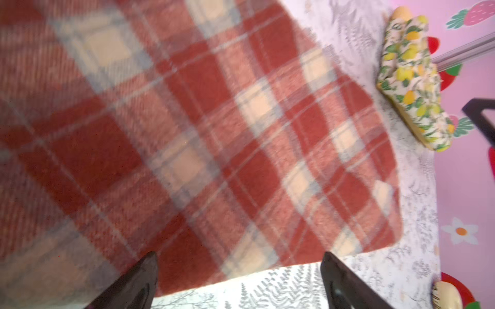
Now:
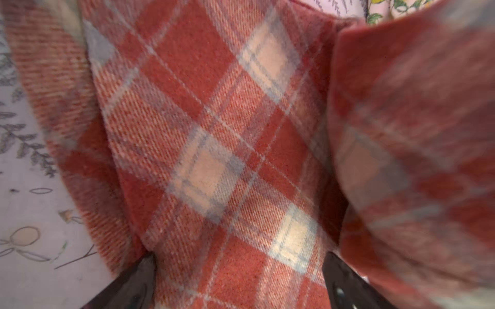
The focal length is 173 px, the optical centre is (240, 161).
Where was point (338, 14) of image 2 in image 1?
[362, 58]
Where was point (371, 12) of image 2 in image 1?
[382, 65]
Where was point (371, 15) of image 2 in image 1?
[383, 66]
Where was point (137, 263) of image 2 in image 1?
on the gripper
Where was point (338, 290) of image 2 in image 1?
on the gripper
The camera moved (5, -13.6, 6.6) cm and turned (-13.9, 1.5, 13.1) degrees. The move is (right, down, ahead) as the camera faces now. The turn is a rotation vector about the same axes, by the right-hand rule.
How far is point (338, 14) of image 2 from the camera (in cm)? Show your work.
Same point in image 1: (362, 58)
Lens distortion: small, but non-square pixels can throw off triangulation
Estimated depth ≈ 19.9 cm
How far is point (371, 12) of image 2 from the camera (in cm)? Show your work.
Same point in image 1: (382, 65)
Lens distortion: small, but non-square pixels can throw off triangulation
Estimated depth ≈ 22.1 cm
